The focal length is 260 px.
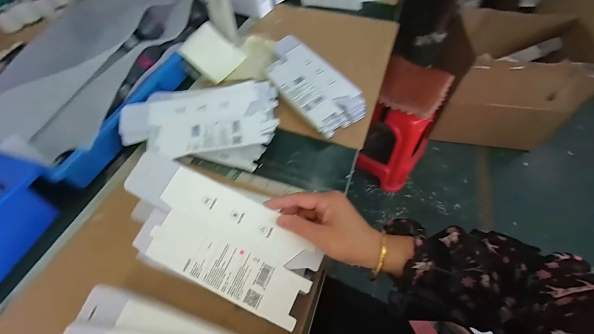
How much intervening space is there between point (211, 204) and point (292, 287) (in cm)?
14.9

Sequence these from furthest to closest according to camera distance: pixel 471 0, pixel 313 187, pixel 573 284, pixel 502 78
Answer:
pixel 471 0, pixel 502 78, pixel 313 187, pixel 573 284

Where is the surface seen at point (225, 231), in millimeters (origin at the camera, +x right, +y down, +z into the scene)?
(-93, 84, 343)

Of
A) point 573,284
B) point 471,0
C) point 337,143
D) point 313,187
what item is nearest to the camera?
point 573,284

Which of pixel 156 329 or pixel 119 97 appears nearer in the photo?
pixel 156 329

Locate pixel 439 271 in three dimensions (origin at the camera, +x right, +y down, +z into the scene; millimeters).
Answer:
(164, 119, 302)

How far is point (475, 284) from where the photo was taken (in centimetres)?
30.3

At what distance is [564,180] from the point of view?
4.197ft

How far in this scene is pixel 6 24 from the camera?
0.848 metres

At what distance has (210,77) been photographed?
65.0 cm

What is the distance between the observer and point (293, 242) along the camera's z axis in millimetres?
340

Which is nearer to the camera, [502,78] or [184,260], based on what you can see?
[184,260]

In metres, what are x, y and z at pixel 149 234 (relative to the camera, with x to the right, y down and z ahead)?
(-0.191, 0.087, 0.341)

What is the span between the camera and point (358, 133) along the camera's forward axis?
568mm

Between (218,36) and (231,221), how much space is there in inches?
21.51

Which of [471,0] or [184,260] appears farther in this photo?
[471,0]

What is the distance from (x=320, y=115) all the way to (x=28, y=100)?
503mm

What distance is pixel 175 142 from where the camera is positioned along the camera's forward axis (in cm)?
49.3

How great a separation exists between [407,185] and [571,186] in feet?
2.508

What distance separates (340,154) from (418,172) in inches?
36.19

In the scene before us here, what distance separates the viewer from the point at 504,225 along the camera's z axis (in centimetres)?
124.9

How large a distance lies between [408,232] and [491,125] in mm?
1537

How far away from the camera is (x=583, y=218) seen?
1.161 meters
